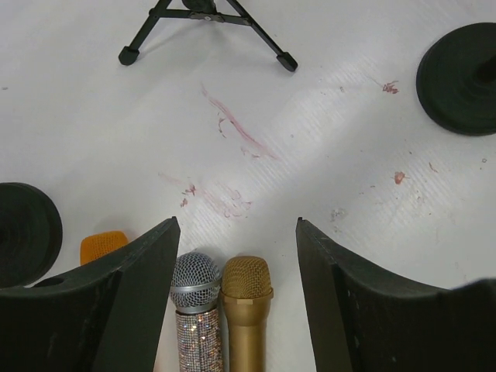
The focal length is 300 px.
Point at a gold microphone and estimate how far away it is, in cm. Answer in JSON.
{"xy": [246, 283], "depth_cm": 26.3}
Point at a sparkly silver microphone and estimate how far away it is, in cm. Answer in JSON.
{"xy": [195, 283], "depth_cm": 25.9}
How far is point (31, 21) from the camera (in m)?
0.333
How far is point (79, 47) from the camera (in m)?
0.329
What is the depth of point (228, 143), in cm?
31.4
